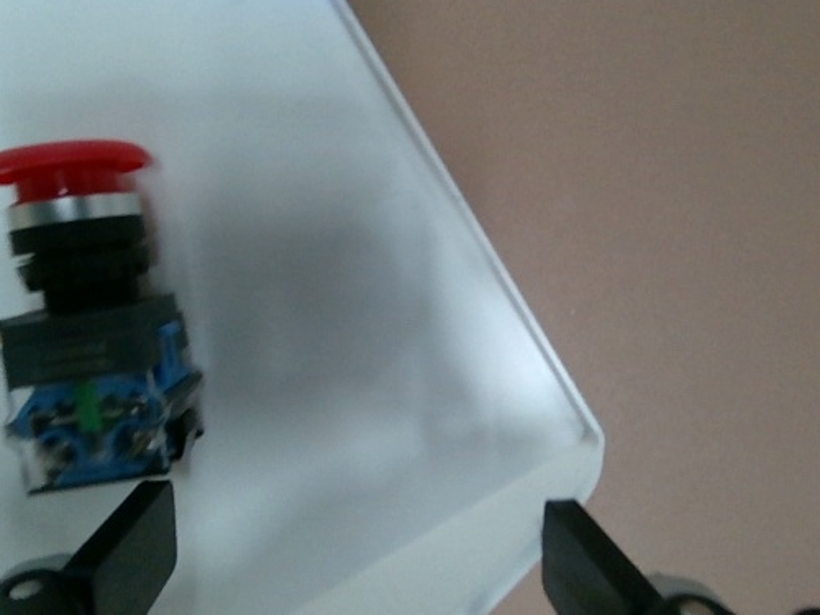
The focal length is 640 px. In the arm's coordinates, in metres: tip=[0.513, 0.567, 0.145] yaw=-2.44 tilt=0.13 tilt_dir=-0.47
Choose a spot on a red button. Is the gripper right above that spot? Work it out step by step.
Red button: pixel (53, 169)
Going straight down, the gripper lands at: (377, 465)
Gap right in the picture: about -0.079 m
Gap up in the picture: about 0.086 m
Picture right, in the arm's axes = (cos(yaw), sin(yaw)) = (cos(-2.44), sin(-2.44)) = (-0.764, -0.645)
Picture up, in the arm's axes = (-sin(yaw), cos(yaw)) = (0.645, -0.764)
Move = gap right * picture right + gap up * picture up = -0.079 * (-0.764, -0.645) + 0.086 * (0.645, -0.764) = (0.116, -0.015) m
Goal = tip + move = (0.513, 0.567) + (0.116, -0.015) = (0.629, 0.552) m
Length of the move = sqrt(0.116^2 + (-0.015)^2) = 0.117 m
Lined up (within 0.02 m)? 0.117 >= 0.02, so no
